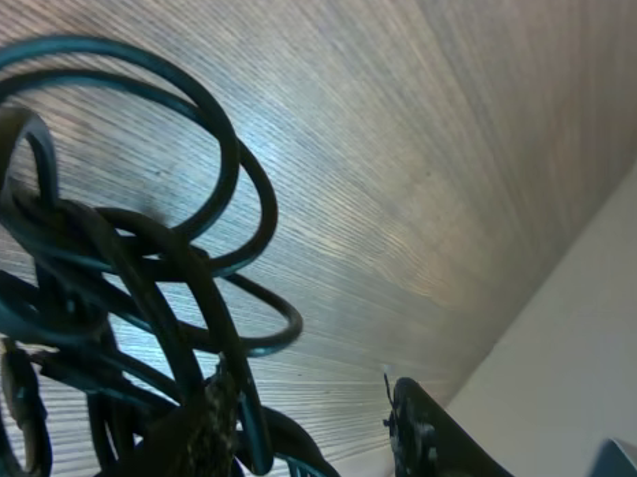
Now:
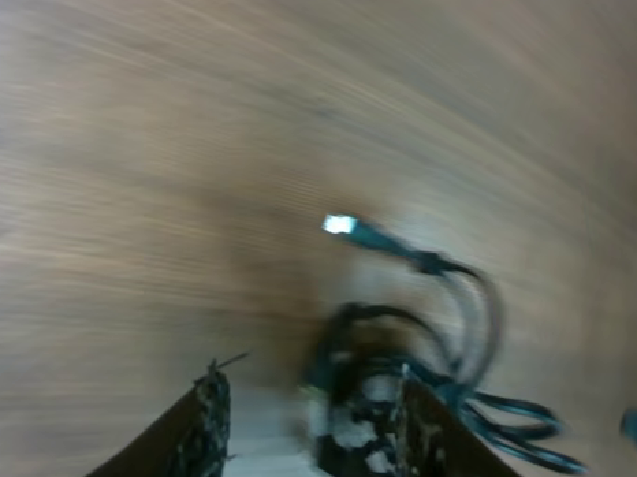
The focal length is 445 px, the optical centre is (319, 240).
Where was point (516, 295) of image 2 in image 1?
[367, 216]
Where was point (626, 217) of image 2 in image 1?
[498, 169]
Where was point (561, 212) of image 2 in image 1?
[441, 138]
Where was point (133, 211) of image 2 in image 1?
out of view
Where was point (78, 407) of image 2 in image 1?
out of view
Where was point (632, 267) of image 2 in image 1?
[485, 220]
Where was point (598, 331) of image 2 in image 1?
[434, 274]
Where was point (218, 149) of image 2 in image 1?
out of view
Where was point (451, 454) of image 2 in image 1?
on the gripper
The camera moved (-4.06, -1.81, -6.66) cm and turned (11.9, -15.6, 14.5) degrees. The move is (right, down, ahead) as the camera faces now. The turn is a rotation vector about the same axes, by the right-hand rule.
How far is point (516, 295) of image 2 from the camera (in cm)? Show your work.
Match in image 1: (367, 216)
Lens distortion: small
With the camera's turn undone = (367, 216) rotated by (-11.9, 15.6, -14.5) degrees = (500, 282)
Shift in x = 500 − 516 = -16 px
Pixels from centre = 500 − 319 = 181 px
Depth = (focal length × move right − pixels from centre × move ahead) / shift = (445 × (-4.06) − 181 × (-6.66)) / (-16) = (-1806.7 − (-1205.46)) / (-16) = -601.24 / (-16) = 37.6 cm
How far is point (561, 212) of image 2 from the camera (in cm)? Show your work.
Match in image 1: (441, 138)
Lens distortion: small
With the camera's turn undone = (441, 138) rotated by (-11.9, 15.6, -14.5) degrees = (556, 180)
Shift in y = 180 − 212 = -32 px
Pixels from centre = 180 − 240 = -60 px
Depth = (focal length × move down − pixels from centre × move ahead) / shift = (445 × (-1.81) − (-60) × (-6.66)) / (-32) = (-805.45 − 399.6) / (-32) = -1205.05 / (-32) = 37.7 cm
